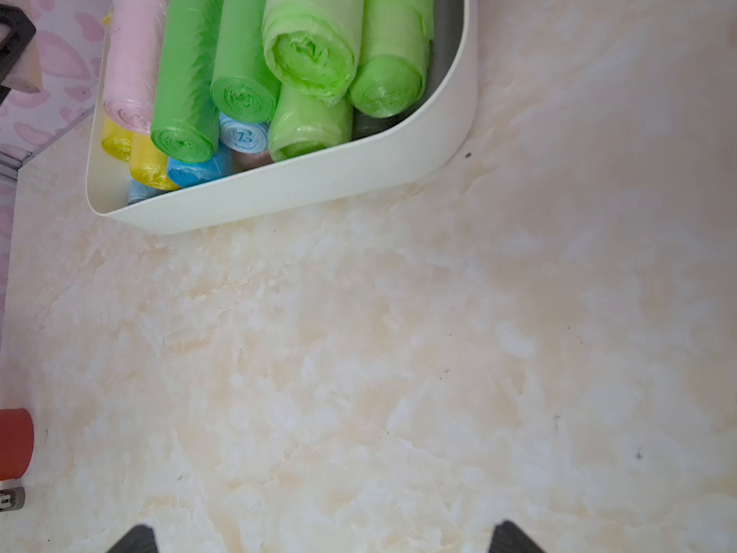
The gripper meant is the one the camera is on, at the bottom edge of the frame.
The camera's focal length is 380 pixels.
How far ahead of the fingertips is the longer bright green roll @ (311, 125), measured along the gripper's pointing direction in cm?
19.6 cm.
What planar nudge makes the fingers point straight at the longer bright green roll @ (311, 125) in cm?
Left: 0.5 cm; up: 8.9 cm.
